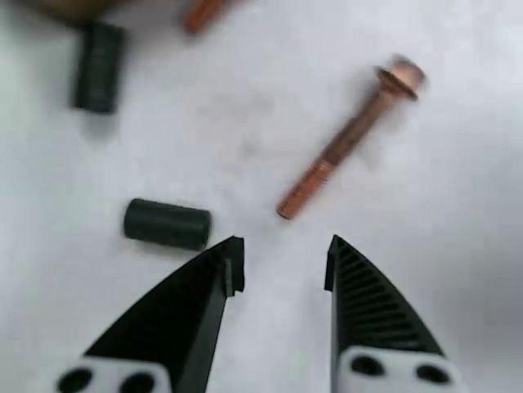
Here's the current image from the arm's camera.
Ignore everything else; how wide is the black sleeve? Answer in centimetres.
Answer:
1.8 centimetres
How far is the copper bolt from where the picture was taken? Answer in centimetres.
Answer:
15.1 centimetres
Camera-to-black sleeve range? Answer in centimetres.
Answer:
15.6 centimetres
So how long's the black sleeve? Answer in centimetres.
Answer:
3.7 centimetres
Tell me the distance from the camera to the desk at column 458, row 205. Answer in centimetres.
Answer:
15.3 centimetres
